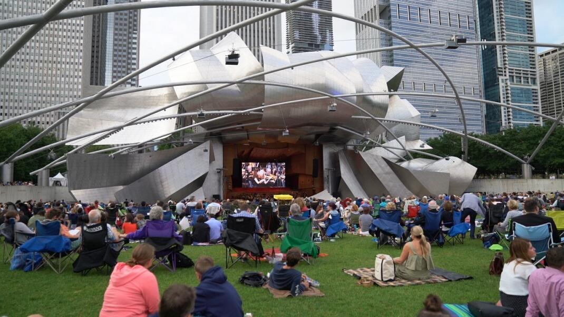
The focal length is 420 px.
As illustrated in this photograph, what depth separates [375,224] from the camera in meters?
10.1

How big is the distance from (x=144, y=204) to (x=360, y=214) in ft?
30.6

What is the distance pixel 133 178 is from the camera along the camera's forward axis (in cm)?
2927

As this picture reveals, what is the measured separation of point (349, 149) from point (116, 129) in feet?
67.4

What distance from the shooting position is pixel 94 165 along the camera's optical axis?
1052 inches

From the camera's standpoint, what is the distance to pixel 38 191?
29344mm

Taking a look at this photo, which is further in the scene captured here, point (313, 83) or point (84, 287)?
point (313, 83)

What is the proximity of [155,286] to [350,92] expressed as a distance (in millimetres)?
26523

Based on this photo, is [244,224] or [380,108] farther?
[380,108]

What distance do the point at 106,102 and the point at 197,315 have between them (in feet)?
94.4

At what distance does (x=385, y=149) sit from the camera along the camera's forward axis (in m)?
41.0

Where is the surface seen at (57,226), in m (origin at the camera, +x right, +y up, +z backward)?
(-4.25, -1.29, -7.87)

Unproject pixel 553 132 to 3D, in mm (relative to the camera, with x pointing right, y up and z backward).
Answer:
(30964, 2913, -47469)

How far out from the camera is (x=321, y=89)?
27734 mm

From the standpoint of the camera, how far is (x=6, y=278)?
7.33 m

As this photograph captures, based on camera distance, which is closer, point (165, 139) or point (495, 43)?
point (495, 43)

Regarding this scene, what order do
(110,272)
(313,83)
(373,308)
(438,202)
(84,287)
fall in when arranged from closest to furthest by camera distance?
(373,308)
(84,287)
(110,272)
(438,202)
(313,83)

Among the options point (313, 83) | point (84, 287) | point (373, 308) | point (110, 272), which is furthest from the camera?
point (313, 83)

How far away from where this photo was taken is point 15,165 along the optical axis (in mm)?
51312

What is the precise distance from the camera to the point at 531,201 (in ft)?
21.4

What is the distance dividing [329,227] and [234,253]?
335cm

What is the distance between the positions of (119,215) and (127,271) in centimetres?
1404

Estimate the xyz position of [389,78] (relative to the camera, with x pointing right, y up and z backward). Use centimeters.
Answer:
(947, 702, -3659)
